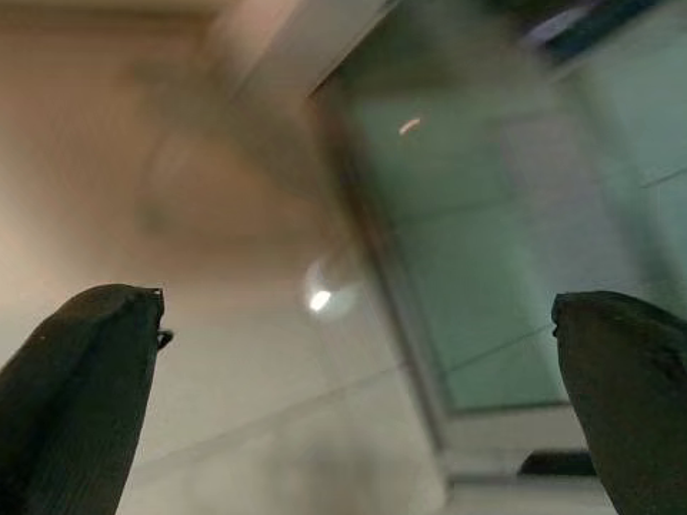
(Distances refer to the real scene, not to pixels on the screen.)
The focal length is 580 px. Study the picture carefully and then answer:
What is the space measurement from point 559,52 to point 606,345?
1.12m

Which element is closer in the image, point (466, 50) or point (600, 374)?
point (600, 374)

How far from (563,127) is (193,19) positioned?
654mm

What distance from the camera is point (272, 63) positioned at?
2.934ft

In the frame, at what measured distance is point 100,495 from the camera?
0.245 ft

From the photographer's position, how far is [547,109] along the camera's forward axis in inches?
41.08

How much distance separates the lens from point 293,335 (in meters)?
0.83

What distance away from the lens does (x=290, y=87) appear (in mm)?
935

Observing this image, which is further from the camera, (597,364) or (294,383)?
(294,383)

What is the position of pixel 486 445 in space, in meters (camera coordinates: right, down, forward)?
(0.220, 0.291, 0.906)

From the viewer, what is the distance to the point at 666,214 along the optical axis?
0.97m

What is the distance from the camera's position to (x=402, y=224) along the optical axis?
0.94m

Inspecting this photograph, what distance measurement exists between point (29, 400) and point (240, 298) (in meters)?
0.76

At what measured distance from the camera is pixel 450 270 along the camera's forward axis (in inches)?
36.48

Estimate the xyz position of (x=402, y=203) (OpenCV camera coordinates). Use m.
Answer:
(0.094, -0.088, 0.940)

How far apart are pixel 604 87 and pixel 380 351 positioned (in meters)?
0.61

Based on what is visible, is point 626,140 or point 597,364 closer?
point 597,364

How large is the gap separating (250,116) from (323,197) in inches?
6.40

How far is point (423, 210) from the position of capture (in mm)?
941

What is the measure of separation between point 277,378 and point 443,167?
434 mm

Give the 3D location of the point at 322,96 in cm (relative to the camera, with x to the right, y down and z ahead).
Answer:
(-3.5, -26.4, 94.1)
